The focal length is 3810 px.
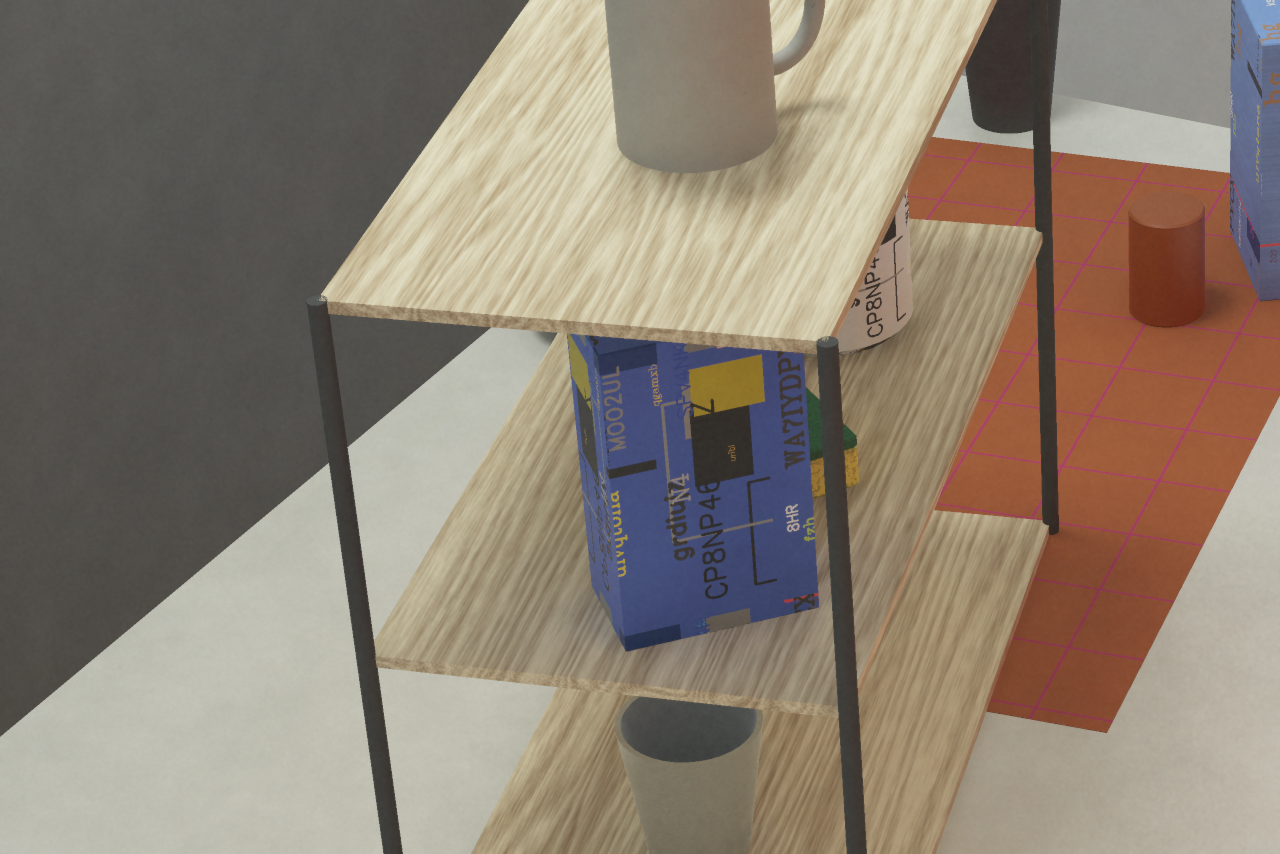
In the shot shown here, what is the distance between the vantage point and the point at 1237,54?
235.6 cm

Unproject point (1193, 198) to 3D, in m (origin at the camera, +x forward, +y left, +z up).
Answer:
(2.334, -0.340, 0.140)

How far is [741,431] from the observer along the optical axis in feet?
5.596

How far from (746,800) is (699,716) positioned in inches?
2.21

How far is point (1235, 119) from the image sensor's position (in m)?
2.385

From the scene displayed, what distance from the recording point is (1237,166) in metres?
2.394

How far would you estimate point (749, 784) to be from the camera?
1887 mm

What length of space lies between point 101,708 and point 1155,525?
0.600 metres

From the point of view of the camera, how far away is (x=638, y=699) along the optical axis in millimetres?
1909

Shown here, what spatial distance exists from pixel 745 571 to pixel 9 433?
817 mm

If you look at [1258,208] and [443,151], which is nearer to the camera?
[443,151]

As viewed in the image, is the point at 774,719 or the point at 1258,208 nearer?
the point at 774,719

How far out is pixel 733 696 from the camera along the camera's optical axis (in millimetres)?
1714

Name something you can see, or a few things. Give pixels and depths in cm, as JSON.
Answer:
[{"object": "box", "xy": [693, 485], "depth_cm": 171.3}, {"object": "cup", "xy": [691, 773], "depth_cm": 186.0}]

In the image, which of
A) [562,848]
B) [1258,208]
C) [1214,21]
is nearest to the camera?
[562,848]

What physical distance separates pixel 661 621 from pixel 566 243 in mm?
184

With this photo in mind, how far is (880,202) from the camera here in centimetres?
170.1

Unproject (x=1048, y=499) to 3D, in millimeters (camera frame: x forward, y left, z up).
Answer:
(2146, -230, -41)
